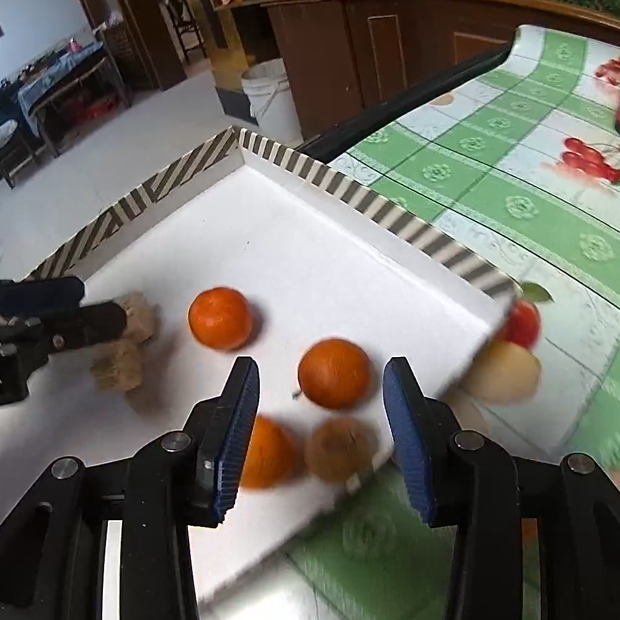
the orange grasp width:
3.2 cm.
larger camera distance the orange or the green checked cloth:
The green checked cloth.
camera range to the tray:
23.1 cm.
